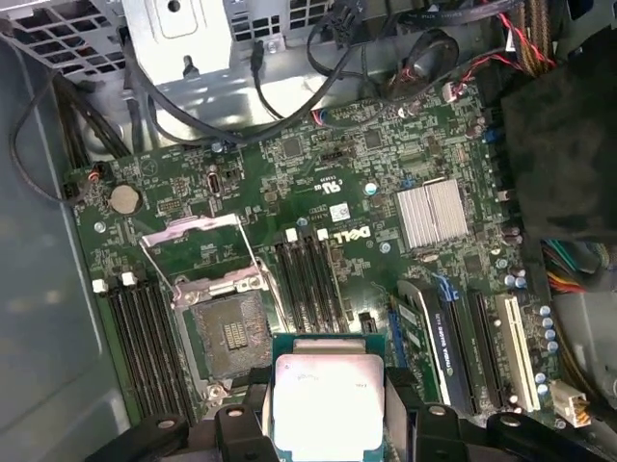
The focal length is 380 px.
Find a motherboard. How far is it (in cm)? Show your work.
Position in the image: (376, 228)
Opposite edges: (107, 339), (521, 253)
Span in the image = √((521 − 107)² + (339 − 253)²) = 423 px
Physical span ≈ 31.4 cm
Distance = focal length × physical span ÷ span in the image = 380 × 31.4 ÷ 423 = 28.2 cm
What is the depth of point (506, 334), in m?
0.28
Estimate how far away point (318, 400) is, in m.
0.14
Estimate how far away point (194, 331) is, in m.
0.28
